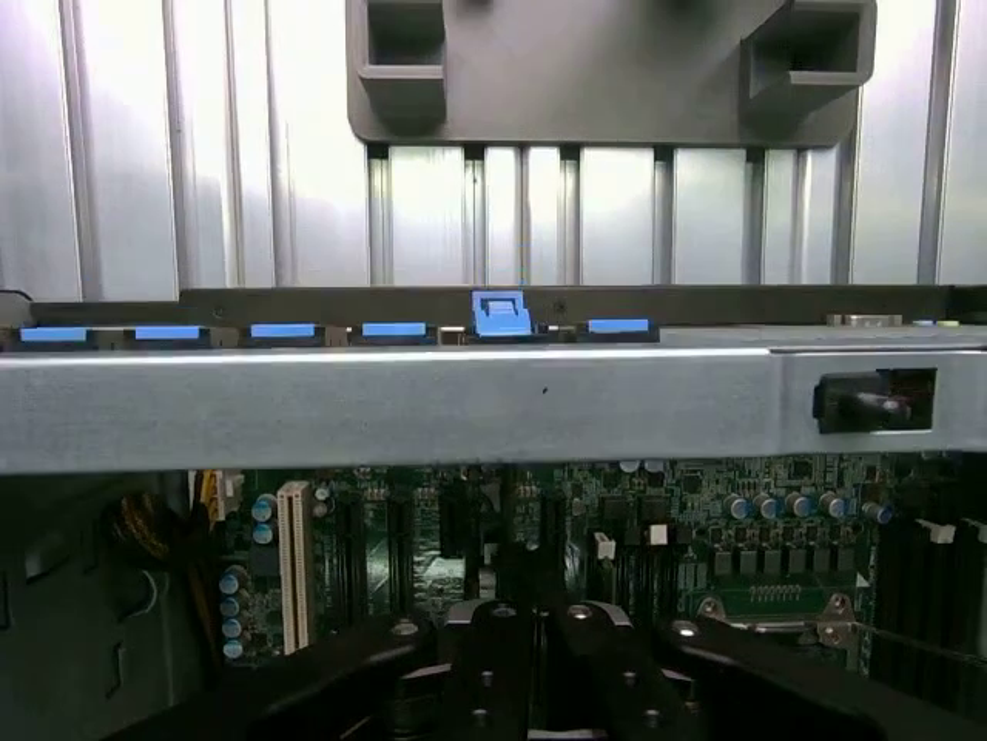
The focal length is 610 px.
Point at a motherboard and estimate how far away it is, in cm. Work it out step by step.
Position in the image: (748, 541)
Edges: (222, 562), (872, 562)
Span in the image = 872 - 222 = 650 px
True span ~ 26.9 cm
Distance = focal length * true span / span in the image = 610 * 26.9 / 650 = 25.2 cm
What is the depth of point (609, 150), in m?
0.253
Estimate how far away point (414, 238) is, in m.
0.252
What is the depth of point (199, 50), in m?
0.240
